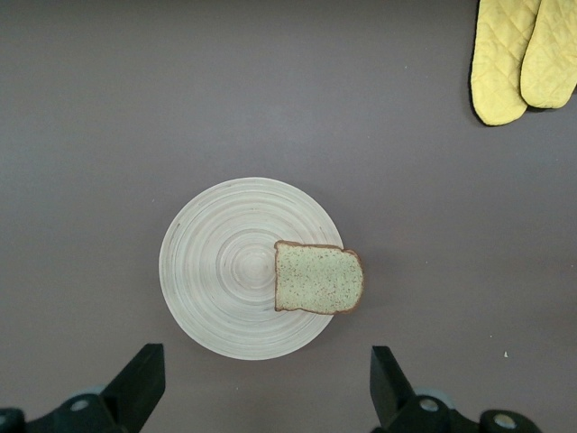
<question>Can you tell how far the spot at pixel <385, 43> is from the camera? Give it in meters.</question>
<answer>Approximately 0.559 m.</answer>
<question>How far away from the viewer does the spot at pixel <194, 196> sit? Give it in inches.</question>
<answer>Roughly 22.9 in.</answer>
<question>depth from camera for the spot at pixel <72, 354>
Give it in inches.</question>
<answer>I'd estimate 23.8 in.</answer>
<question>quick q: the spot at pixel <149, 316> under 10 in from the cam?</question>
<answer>No</answer>
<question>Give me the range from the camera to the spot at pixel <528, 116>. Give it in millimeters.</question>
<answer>About 573 mm from the camera.</answer>
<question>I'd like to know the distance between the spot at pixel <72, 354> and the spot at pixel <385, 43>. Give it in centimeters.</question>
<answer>I get 74.7 cm.</answer>
